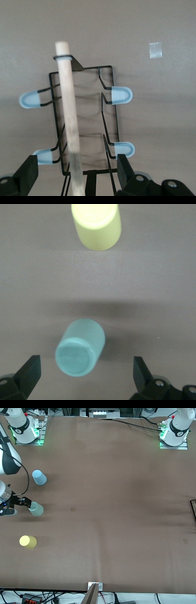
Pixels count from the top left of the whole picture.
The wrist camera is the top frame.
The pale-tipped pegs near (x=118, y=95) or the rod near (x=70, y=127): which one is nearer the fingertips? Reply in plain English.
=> The closer one is the rod.
